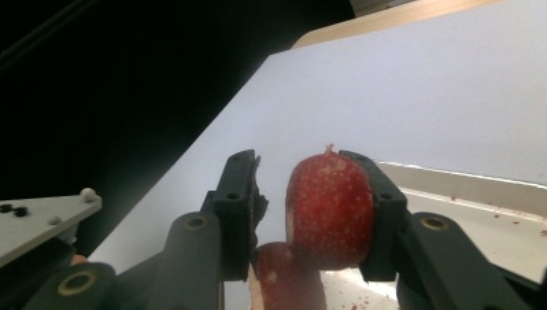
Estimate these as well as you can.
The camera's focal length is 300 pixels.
Between the surface at <350, 92> and the surface at <268, 40>, the greater distance from the camera belongs to the surface at <268, 40>.
The distance of the surface at <268, 40> from the surface at <191, 10> is about 297 mm.
Along the viewing axis, the surface at <514, 73> lies beyond the surface at <438, 243> by 159 mm.
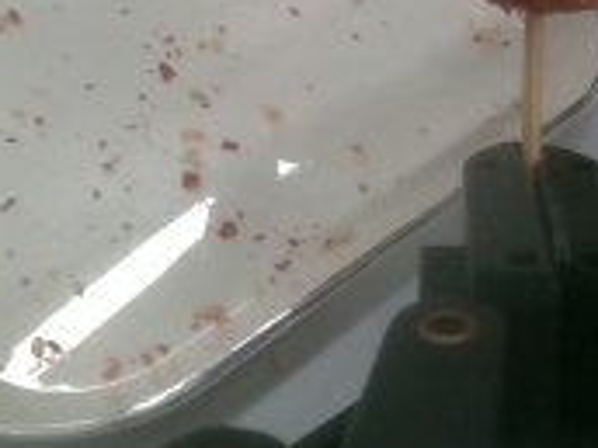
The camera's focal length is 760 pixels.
Between the surface at <199, 57> and the surface at <526, 338>, the greater distance from the camera belongs to the surface at <199, 57>.
The distance of the surface at <491, 112> from the surface at <457, 60> is about 14 mm.
